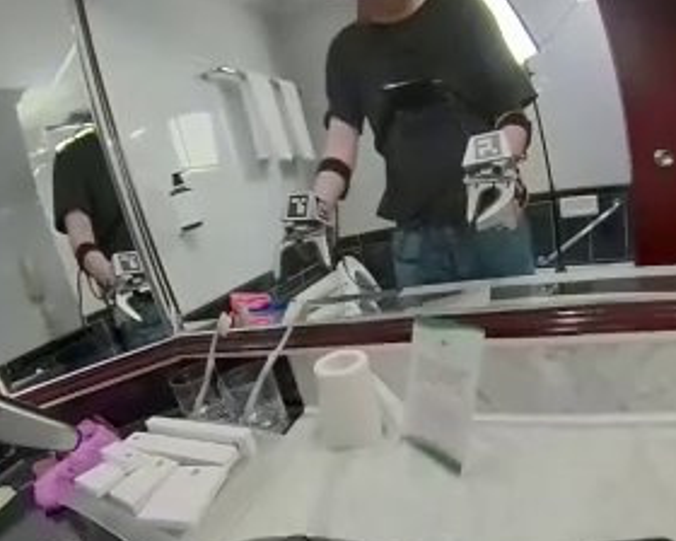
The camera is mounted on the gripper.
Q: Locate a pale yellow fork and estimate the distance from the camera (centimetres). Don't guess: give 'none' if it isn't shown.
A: none
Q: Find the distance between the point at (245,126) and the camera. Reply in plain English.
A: I'd say 138.8 centimetres.
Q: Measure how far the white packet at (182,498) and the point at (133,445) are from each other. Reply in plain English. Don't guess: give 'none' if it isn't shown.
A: Just about 16.5 centimetres.
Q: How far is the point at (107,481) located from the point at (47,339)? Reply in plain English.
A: Roughly 161.5 centimetres.
